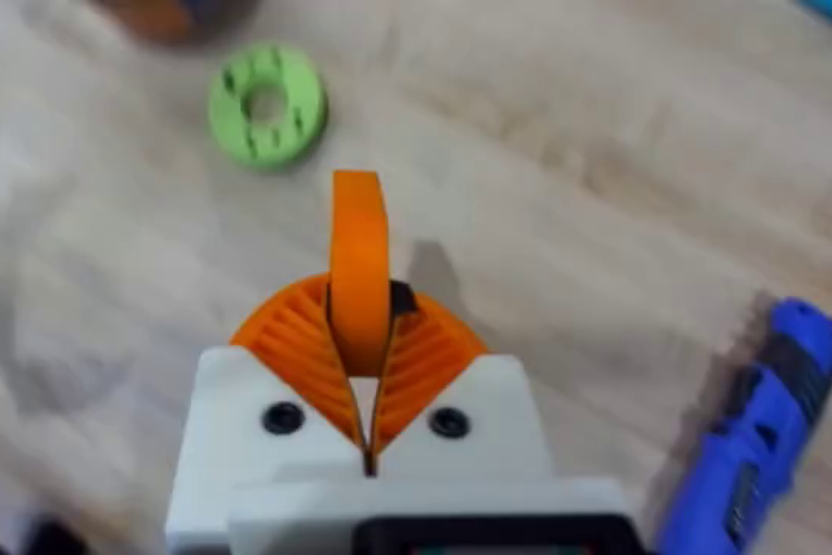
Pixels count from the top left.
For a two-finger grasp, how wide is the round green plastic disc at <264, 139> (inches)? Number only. 3
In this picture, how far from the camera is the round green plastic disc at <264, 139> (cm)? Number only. 42
